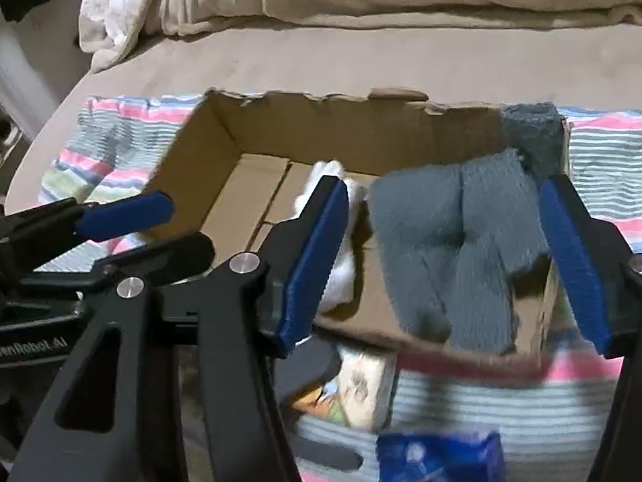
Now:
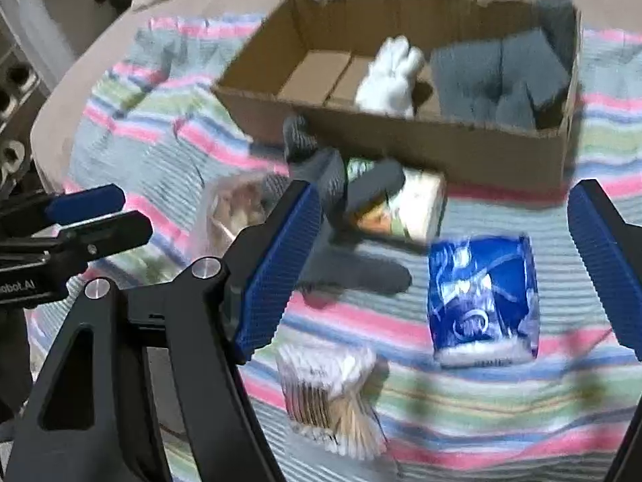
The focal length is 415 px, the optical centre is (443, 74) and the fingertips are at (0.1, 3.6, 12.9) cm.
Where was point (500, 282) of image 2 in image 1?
out of view
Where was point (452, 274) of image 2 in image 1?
[405, 469]
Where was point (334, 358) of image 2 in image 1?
out of view
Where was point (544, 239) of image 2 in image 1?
[520, 426]
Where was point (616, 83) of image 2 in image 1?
[619, 191]
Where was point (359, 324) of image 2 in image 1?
out of view
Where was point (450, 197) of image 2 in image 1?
[403, 373]
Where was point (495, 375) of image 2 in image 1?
out of view
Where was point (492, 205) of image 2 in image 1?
[454, 385]
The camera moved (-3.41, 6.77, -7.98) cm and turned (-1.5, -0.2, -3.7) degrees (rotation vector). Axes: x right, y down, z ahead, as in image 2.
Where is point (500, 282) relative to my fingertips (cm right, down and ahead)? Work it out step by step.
Match in image 1: out of view, so can't triangulate
Estimated depth ≈ 19.7 cm
Right of the camera ≈ 3.0 cm
Down from the camera ≈ 10.9 cm
Offset = (right, down, depth) - fingertips = (3.0, 10.9, 19.7) - (0.1, 3.6, 12.9) = (2.9, 7.3, 6.8) cm
Is that point where the fingertips would close? no
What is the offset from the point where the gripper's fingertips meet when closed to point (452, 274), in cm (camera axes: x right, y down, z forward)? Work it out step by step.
Match in image 1: (405, 469)
Lens distortion: too large to triangulate
Estimated depth ≈ 20.9 cm
Right of the camera ≈ 0.5 cm
Down from the camera ≈ 11.0 cm
Offset = (right, down, depth) - fingertips = (0.5, 11.0, 20.9) - (0.1, 3.6, 12.9) = (0.4, 7.4, 8.0) cm
Is that point where the fingertips would close? no
